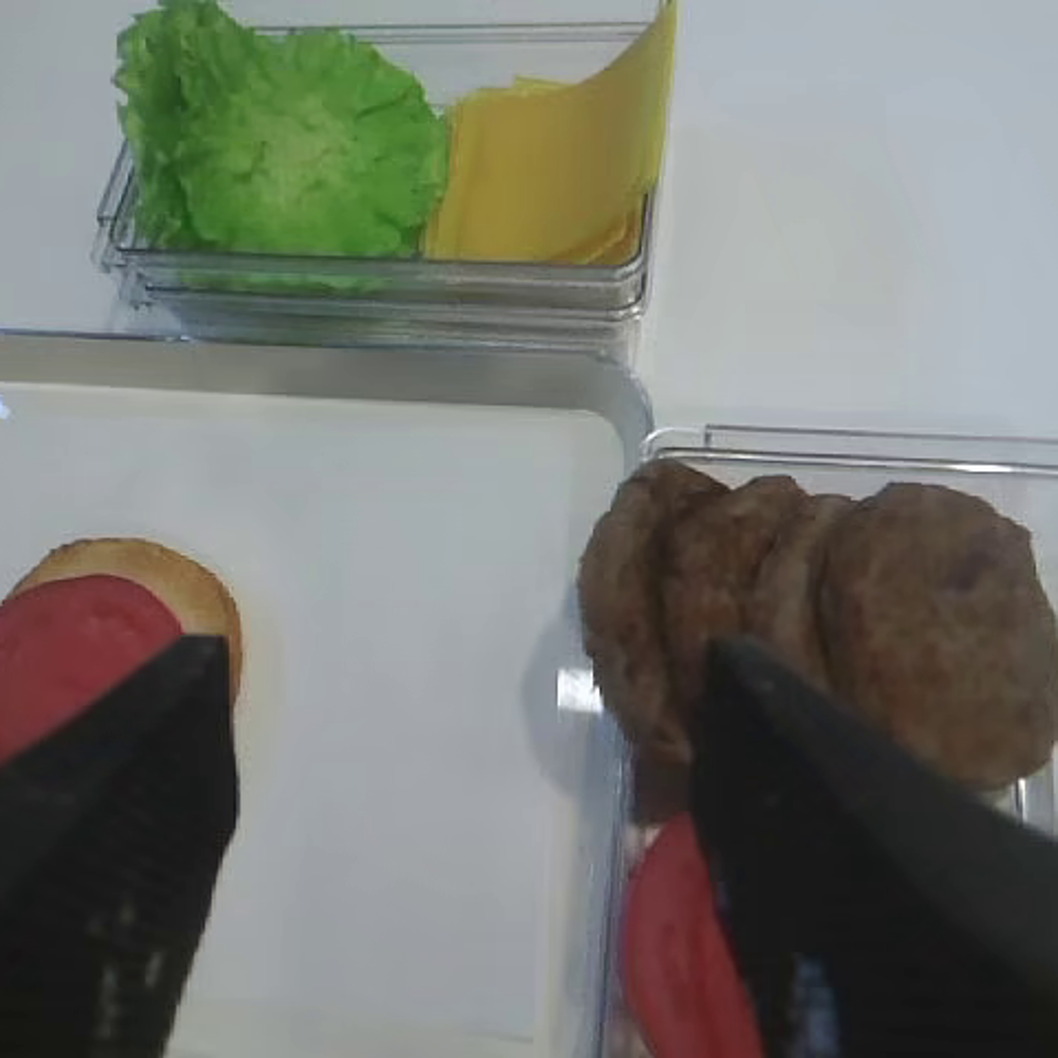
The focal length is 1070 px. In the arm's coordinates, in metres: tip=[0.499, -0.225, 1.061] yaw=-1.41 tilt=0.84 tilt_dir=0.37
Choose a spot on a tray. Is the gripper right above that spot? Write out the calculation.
Tray: pixel (391, 505)
Where the gripper would land: (621, 879)
Offset right in the image: about -0.080 m
Offset up in the image: about 0.136 m
Image right, in the arm's axes = (cos(yaw), sin(yaw)) = (cos(-1.41), sin(-1.41)) = (0.160, -0.987)
Image up, in the arm's axes = (-sin(yaw), cos(yaw)) = (0.987, 0.160)
Move = offset right * image right + offset up * image up = -0.080 * (0.160, -0.987) + 0.136 * (0.987, 0.160) = (0.121, 0.101) m
Target = tip + move = (0.499, -0.225) + (0.121, 0.101) = (0.620, -0.124) m
Length of the move = sqrt(0.121^2 + 0.101^2) = 0.158 m
Lined up (within 0.02 m)? 0.158 >= 0.02, so no
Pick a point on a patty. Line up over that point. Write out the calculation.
Patty: pixel (622, 618)
Where the gripper would land: (621, 879)
Offset right in the image: about 0.006 m
Offset up in the image: about 0.065 m
Image right, in the arm's axes = (cos(yaw), sin(yaw)) = (cos(-1.41), sin(-1.41)) = (0.160, -0.987)
Image up, in the arm's axes = (-sin(yaw), cos(yaw)) = (0.987, 0.160)
Move = offset right * image right + offset up * image up = 0.006 * (0.160, -0.987) + 0.065 * (0.987, 0.160) = (0.065, 0.004) m
Target = tip + move = (0.499, -0.225) + (0.065, 0.004) = (0.564, -0.221) m
Length of the move = sqrt(0.065^2 + 0.004^2) = 0.065 m
Lined up already (within 0.02 m)? 0.065 >= 0.02, so no
